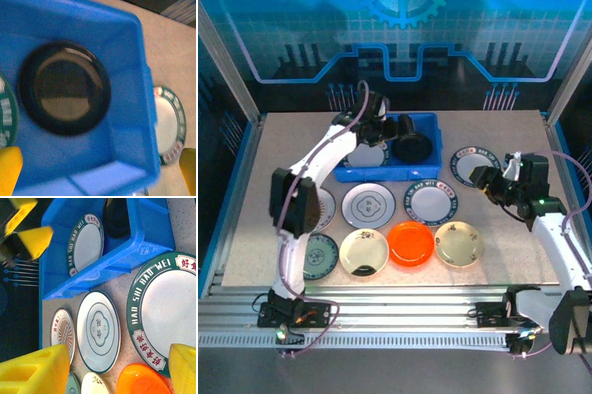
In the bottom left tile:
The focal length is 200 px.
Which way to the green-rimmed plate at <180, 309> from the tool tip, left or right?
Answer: right
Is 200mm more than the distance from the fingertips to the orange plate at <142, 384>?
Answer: No.
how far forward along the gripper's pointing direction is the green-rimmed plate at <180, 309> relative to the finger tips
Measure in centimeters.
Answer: 16.6
